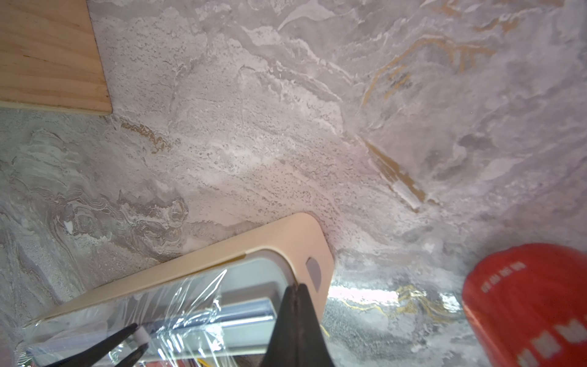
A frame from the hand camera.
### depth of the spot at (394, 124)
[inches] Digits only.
5.0

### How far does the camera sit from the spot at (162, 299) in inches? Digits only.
5.0

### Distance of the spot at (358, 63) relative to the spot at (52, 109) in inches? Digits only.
10.1

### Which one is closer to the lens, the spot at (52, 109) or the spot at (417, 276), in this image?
spot at (417, 276)

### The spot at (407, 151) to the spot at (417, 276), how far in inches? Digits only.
3.0

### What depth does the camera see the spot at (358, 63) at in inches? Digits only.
5.1

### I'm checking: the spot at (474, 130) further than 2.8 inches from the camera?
yes

